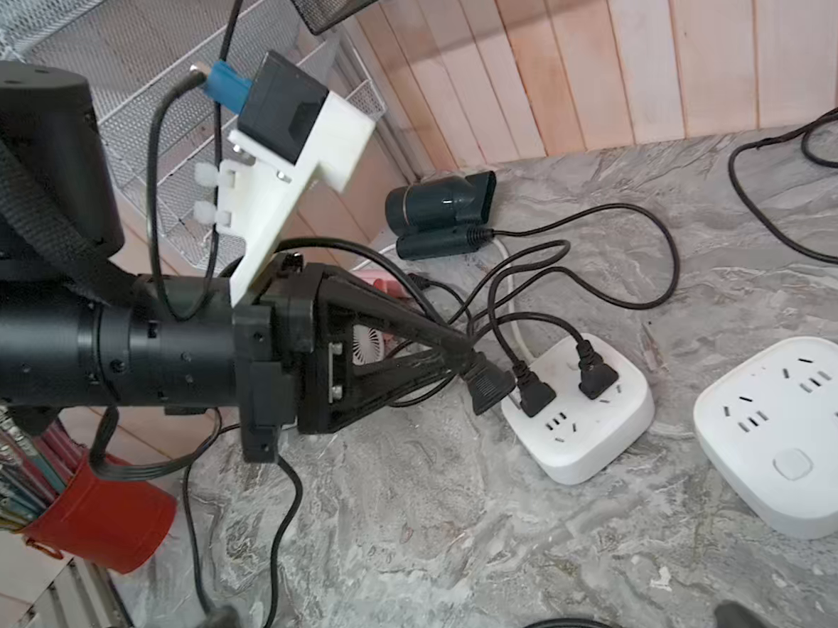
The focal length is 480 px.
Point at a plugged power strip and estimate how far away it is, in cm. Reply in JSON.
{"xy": [583, 431], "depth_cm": 34.3}
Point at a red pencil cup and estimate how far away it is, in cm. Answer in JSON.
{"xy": [109, 520], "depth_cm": 50.7}
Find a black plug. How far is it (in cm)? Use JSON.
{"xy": [597, 375], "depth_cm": 35.2}
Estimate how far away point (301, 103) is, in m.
0.191
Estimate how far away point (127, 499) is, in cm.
52.4
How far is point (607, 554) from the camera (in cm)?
31.3
